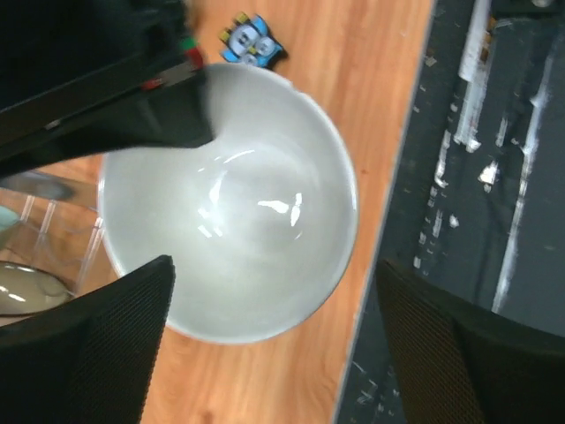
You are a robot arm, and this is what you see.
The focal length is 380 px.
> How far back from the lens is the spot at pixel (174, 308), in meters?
0.175 meters
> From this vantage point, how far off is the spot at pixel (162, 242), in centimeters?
19.3 centimeters
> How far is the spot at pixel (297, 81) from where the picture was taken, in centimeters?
37.4 centimeters
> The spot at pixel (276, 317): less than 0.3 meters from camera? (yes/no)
Yes
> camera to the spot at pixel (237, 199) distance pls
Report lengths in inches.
8.1 inches
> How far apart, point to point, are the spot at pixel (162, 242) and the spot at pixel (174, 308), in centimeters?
3.6 centimeters
